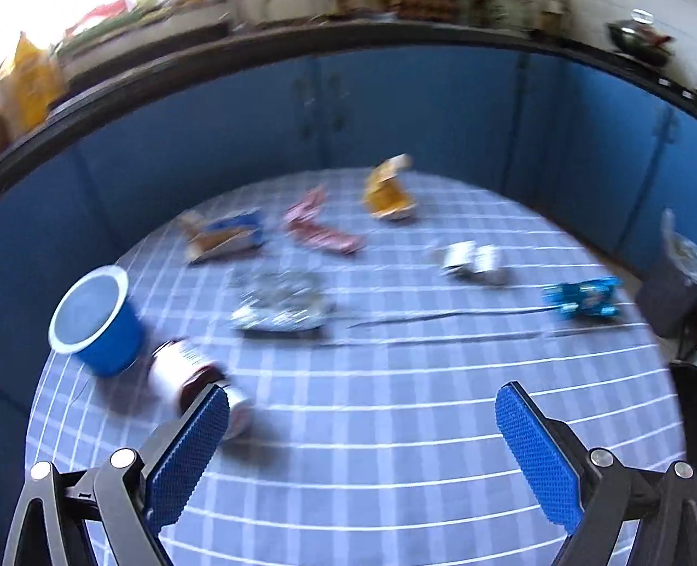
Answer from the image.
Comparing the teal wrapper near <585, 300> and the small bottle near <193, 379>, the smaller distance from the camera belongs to the small bottle.
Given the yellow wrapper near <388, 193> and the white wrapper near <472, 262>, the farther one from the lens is the yellow wrapper.
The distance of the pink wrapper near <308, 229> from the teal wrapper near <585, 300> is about 0.257 metres.
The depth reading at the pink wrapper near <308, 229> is 0.323 metres.
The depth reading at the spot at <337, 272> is 0.294 metres.
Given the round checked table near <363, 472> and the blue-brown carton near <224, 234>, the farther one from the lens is the blue-brown carton.
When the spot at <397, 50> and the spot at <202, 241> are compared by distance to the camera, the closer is the spot at <202, 241>.
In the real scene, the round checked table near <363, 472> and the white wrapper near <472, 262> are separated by 0.188 metres, point to point.
